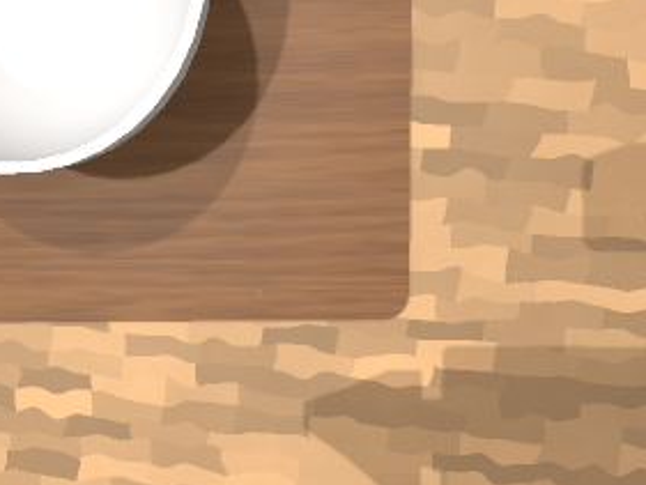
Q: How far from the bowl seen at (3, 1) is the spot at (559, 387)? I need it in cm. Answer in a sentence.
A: Measured in 3D, the distance from the spot at (559, 387) to the bowl seen at (3, 1) is 23 cm.
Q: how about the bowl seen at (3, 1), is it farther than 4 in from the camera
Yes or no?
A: yes
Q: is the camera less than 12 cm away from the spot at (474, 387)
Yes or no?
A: no
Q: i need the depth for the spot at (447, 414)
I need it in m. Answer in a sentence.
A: Along the camera's viewing axis, the spot at (447, 414) is 0.22 m out.
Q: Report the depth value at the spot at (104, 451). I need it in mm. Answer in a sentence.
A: Relative to the camera, the spot at (104, 451) sits at a depth of 231 mm.
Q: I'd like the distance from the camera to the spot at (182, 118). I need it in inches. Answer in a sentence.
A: Looking through the camera, the spot at (182, 118) is about 9 in away.
